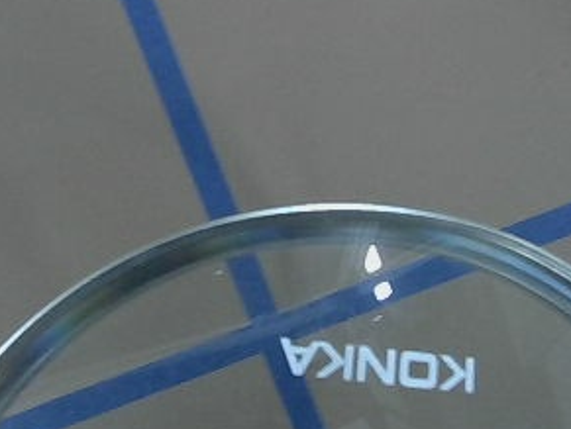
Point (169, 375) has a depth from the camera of 0.304 meters.
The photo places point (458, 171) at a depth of 0.298 meters.
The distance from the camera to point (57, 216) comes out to 0.300 meters.
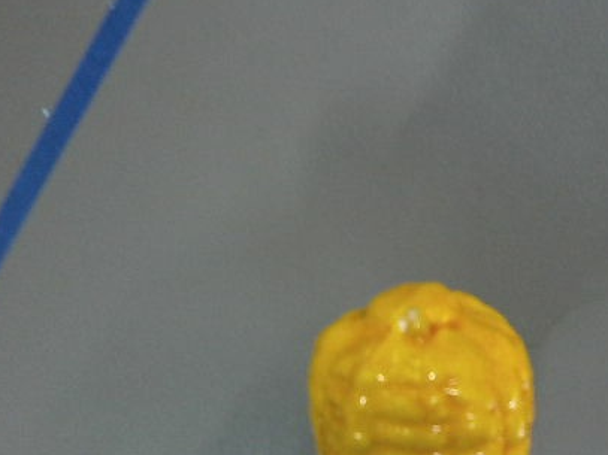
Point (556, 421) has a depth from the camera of 0.230 meters.
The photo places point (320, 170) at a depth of 0.235 meters.
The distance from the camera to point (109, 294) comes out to 0.261 meters.
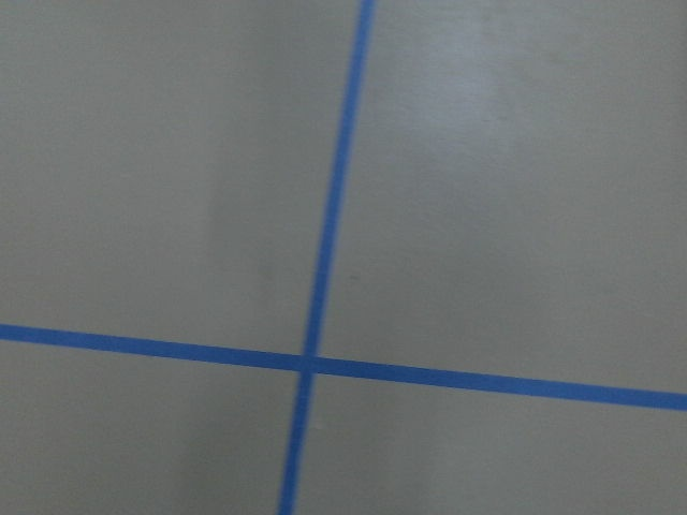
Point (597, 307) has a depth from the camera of 0.303 meters.
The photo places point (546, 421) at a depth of 0.298 meters.
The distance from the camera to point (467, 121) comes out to 0.317 meters.
